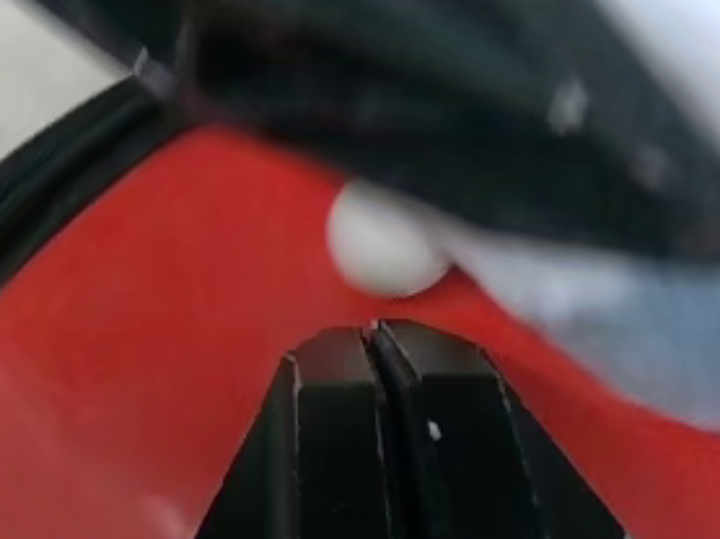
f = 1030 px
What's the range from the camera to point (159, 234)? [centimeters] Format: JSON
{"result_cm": 11.1}
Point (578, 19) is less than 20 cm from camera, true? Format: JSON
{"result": true}
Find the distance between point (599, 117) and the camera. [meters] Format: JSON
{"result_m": 0.067}
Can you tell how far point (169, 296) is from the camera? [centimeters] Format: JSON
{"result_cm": 10.9}
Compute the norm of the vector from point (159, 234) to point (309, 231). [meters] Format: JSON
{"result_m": 0.017}
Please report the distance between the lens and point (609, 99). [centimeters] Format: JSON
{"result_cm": 6.7}
